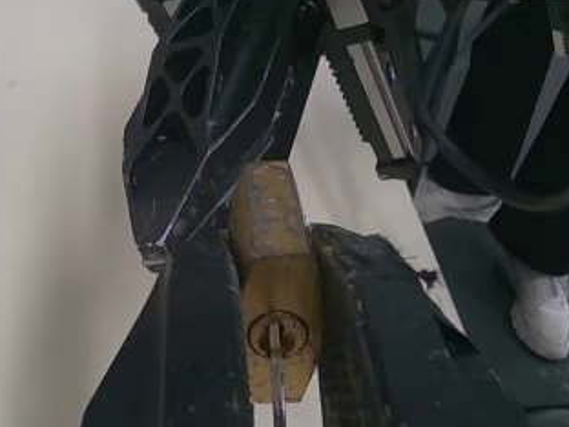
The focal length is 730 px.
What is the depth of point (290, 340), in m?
0.092
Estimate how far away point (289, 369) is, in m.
0.094
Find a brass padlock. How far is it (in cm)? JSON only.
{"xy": [278, 283], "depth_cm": 9.1}
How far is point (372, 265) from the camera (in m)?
0.082
